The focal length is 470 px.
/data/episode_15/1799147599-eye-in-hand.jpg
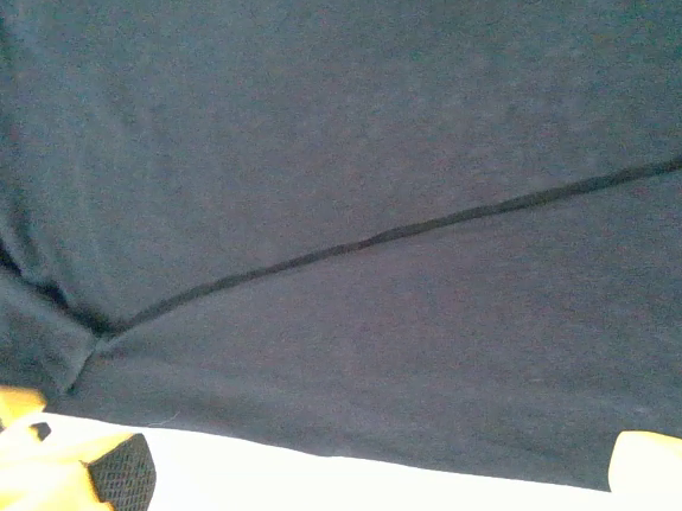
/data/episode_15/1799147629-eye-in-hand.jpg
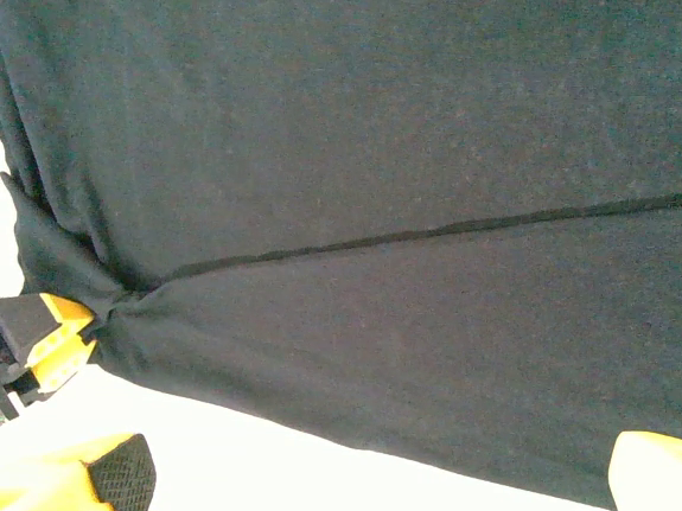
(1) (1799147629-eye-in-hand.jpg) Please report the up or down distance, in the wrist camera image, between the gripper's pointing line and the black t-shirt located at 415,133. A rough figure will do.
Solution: 4 cm up
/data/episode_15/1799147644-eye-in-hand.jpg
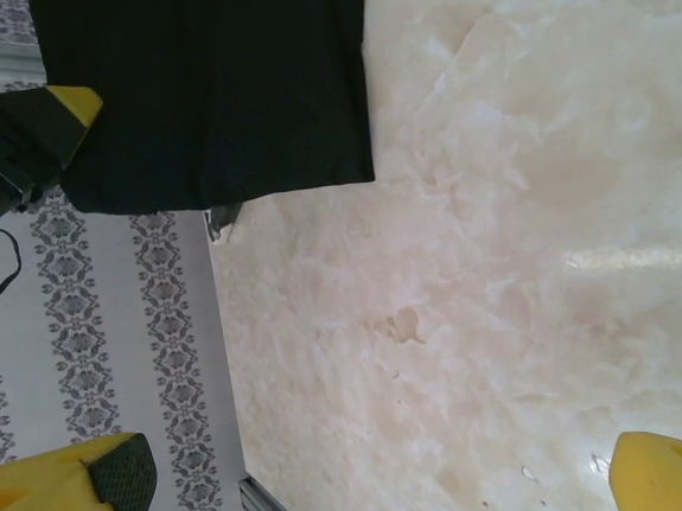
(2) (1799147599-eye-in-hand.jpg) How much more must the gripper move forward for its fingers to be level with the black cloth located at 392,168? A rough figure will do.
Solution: 15 cm
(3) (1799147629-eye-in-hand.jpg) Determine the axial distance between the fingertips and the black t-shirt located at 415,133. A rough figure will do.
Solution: 15 cm
